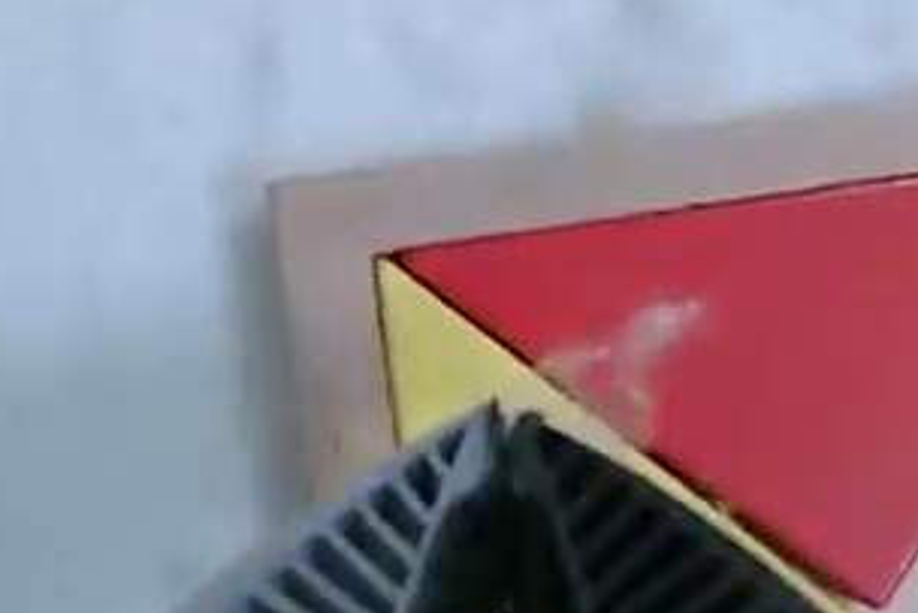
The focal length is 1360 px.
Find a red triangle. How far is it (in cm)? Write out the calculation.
Position in the image: (810, 348)
Edge pixels: (779, 197), (834, 583)
Apparent size = sqrt((834 - 779)**2 + (583 - 197)**2) = 390 px
Physical size ~ 4.2 cm
Depth = focal length * physical size / apparent size = 1360 * 4.2 / 390 = 14.6 cm
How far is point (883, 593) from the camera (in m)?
0.15
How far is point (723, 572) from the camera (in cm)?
10.1
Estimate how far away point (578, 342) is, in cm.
14.6
